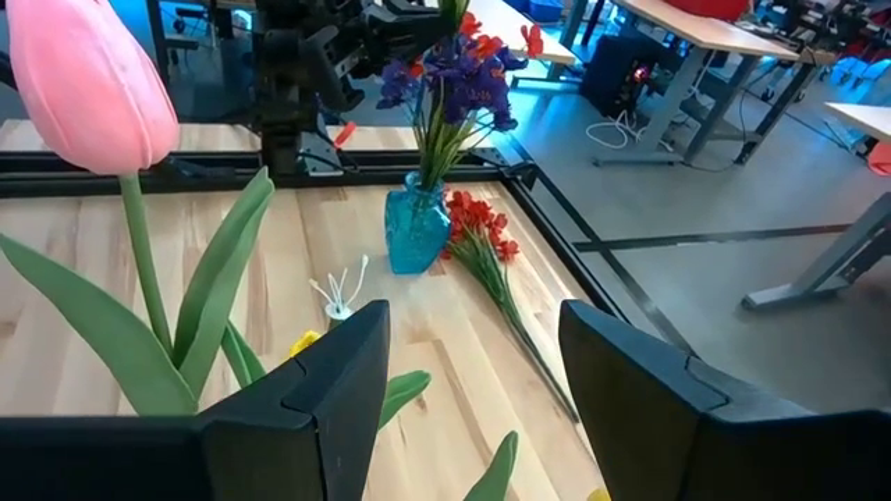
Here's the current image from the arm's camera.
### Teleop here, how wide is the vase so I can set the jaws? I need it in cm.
7.9 cm

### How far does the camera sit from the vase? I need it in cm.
52.3 cm

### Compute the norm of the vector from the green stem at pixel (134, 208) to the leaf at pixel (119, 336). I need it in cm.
3.8 cm

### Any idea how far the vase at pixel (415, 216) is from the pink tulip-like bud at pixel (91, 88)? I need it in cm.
42.4 cm

